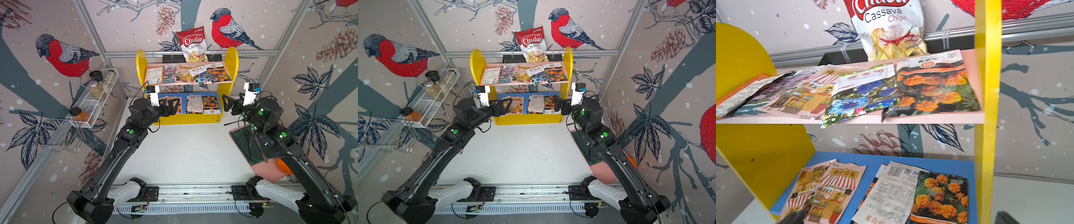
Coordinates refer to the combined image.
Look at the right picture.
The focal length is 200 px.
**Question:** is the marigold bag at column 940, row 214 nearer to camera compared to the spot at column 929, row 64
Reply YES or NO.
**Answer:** NO

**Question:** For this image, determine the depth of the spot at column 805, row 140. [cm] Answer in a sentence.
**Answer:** From the viewpoint of this photo, the spot at column 805, row 140 is 60.7 cm away.

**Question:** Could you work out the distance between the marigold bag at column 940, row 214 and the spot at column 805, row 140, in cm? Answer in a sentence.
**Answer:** The marigold bag at column 940, row 214 and the spot at column 805, row 140 sit about 43.9 cm from each other.

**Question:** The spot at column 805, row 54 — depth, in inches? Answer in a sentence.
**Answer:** From the viewpoint of this photo, the spot at column 805, row 54 is 23.7 in away.

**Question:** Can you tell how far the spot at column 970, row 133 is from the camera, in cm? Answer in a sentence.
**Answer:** Measured from the camera, the spot at column 970, row 133 is 63.5 cm away.

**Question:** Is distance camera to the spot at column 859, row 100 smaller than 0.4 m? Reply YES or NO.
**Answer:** YES

